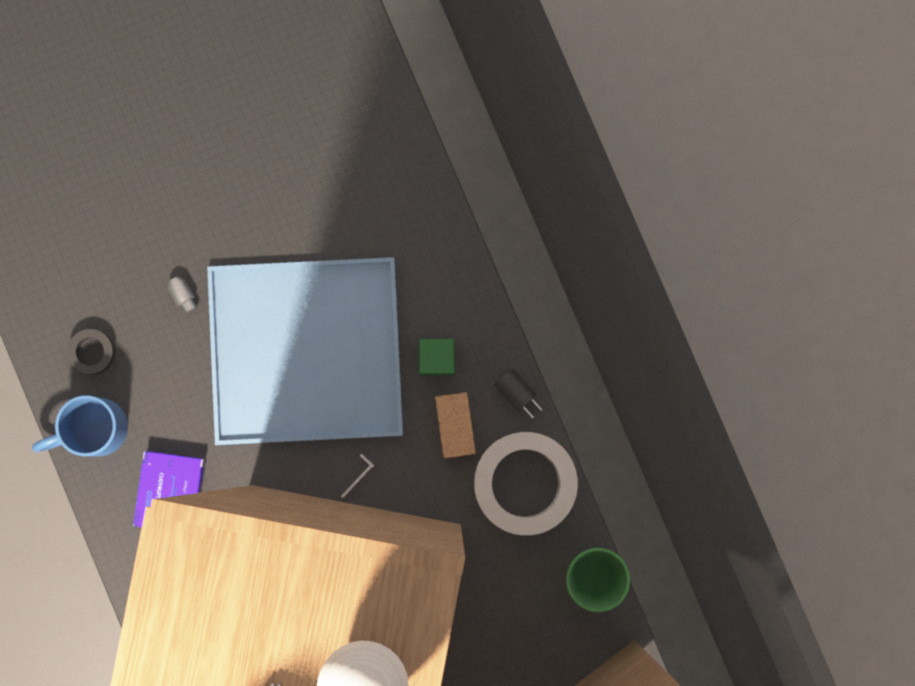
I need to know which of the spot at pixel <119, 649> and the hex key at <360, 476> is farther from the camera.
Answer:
hex key at <360, 476>
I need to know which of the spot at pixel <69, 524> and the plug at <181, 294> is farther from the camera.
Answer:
spot at pixel <69, 524>
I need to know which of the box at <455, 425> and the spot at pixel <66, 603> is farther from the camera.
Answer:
spot at pixel <66, 603>
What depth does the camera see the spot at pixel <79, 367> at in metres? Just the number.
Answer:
2.24
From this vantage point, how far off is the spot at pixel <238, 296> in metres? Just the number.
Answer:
2.26
